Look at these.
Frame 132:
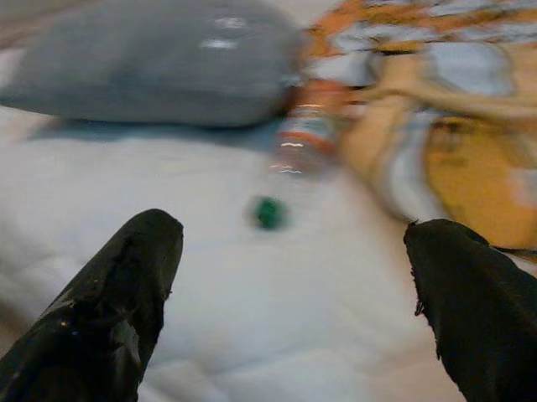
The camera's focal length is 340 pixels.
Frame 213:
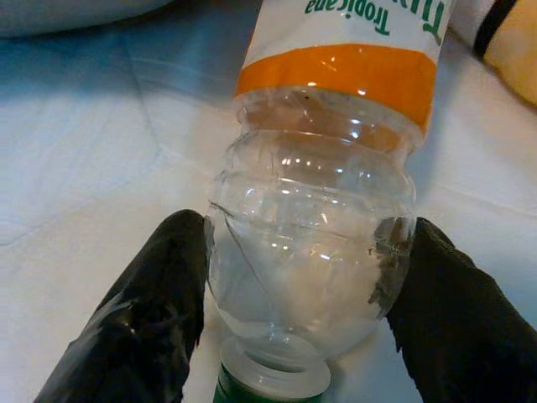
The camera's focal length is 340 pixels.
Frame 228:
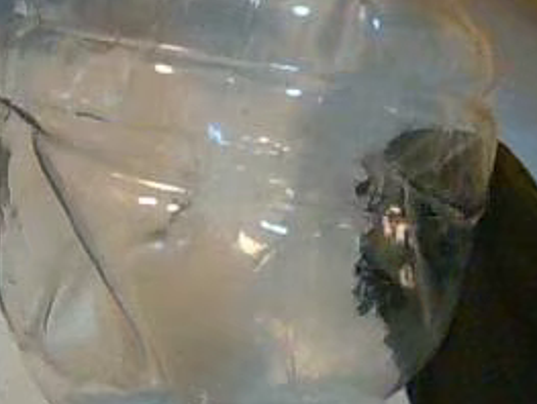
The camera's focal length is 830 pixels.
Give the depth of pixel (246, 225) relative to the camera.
7.6cm
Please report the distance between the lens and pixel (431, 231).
7.9cm
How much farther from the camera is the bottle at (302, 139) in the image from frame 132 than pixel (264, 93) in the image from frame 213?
26.0cm
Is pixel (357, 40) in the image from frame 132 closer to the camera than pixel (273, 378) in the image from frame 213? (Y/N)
N
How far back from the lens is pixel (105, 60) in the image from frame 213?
15.5cm
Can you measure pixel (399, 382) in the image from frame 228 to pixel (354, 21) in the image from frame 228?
3.5cm
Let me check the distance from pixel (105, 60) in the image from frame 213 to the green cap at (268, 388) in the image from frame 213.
15.1cm
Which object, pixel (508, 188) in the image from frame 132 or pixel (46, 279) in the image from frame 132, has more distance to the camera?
pixel (46, 279) in the image from frame 132
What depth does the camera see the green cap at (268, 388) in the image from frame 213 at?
8.3cm
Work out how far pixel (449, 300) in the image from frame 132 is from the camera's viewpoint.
7.8cm
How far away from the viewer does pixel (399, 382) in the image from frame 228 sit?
8.4cm
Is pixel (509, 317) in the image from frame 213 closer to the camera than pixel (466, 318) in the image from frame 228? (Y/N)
Y
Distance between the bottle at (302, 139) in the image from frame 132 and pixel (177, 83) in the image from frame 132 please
16.2cm
